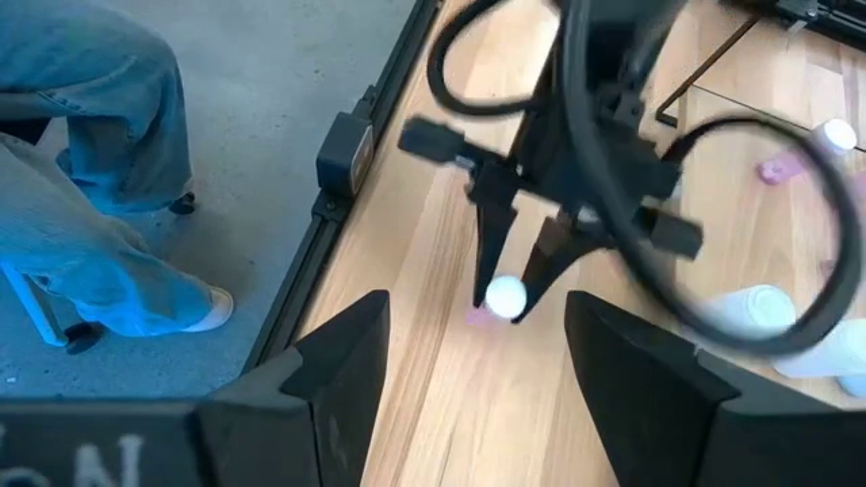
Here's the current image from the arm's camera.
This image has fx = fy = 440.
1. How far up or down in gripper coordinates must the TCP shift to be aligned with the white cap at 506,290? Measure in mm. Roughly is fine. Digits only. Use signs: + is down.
67
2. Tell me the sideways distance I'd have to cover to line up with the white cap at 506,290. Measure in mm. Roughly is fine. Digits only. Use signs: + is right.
37
